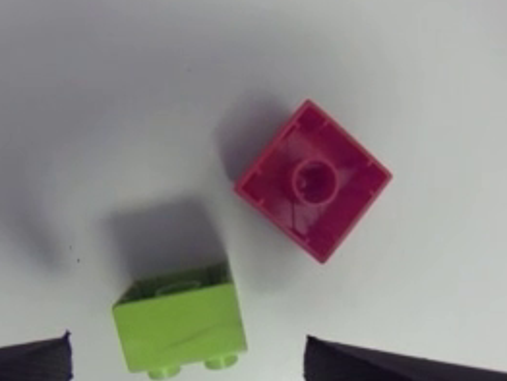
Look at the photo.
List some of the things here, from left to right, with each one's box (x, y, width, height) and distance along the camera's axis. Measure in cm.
- green toy block: [112, 263, 136, 118], 10.9 cm
- red toy block: [234, 101, 157, 162], 11.8 cm

